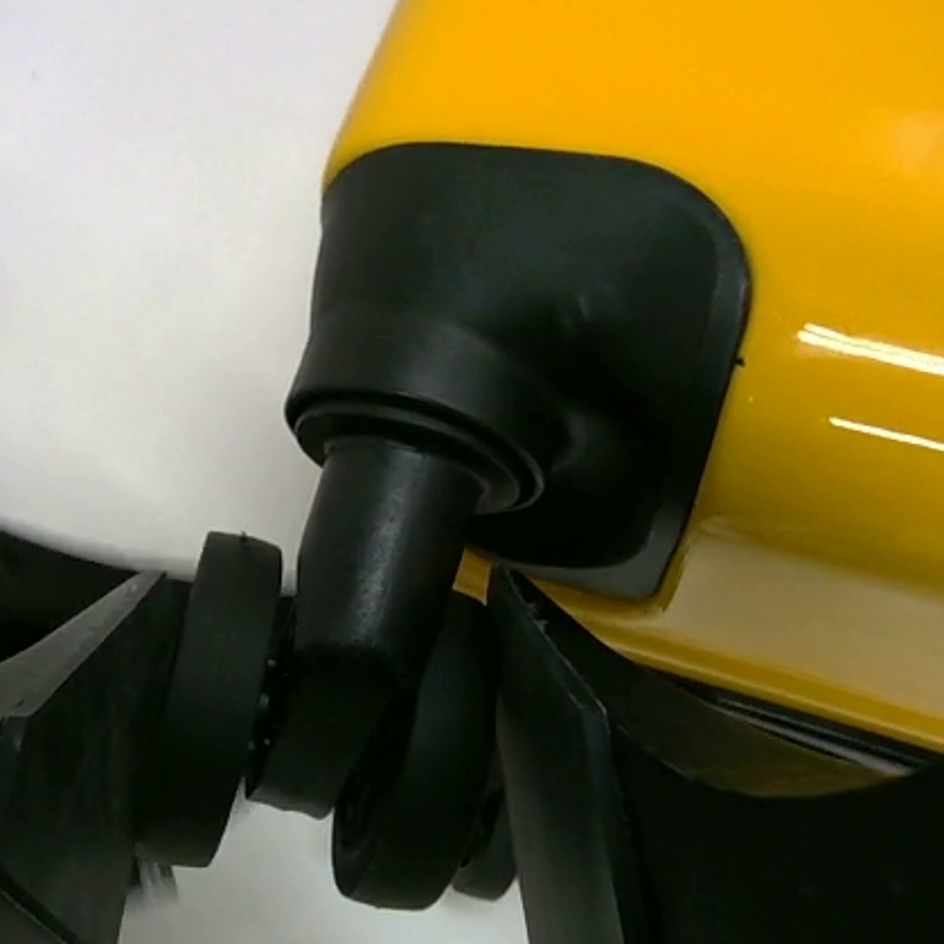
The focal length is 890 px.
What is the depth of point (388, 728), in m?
0.128
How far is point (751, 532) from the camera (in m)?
0.134
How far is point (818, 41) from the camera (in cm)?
11.9
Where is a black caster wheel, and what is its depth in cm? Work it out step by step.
Pixel: (408, 809)
Edges: (377, 904), (477, 605)
Apparent size = sqrt((477 - 377)**2 + (904 - 605)**2) = 315 px
True size ~ 4.7 cm
Distance = focal length * true size / apparent size = 890 * 4.7 / 315 = 13.3 cm
